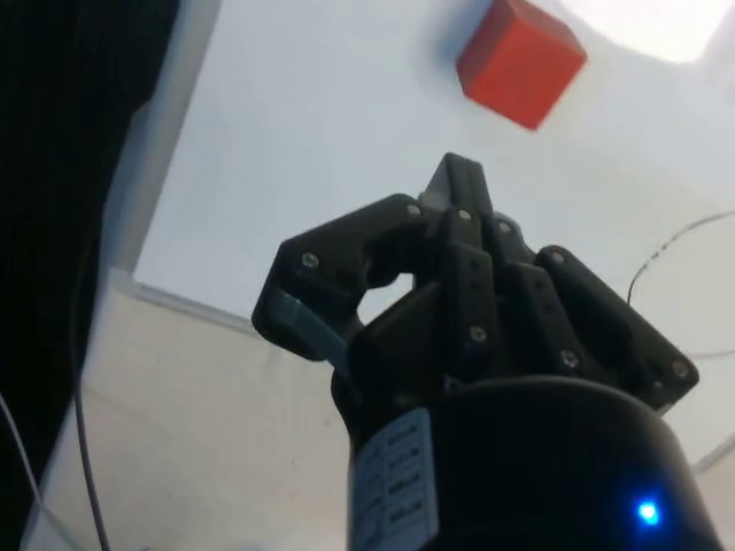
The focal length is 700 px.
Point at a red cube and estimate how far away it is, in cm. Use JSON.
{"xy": [524, 56], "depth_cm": 37.6}
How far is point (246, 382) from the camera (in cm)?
63.7
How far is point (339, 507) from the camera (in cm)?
76.9
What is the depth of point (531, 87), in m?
0.388
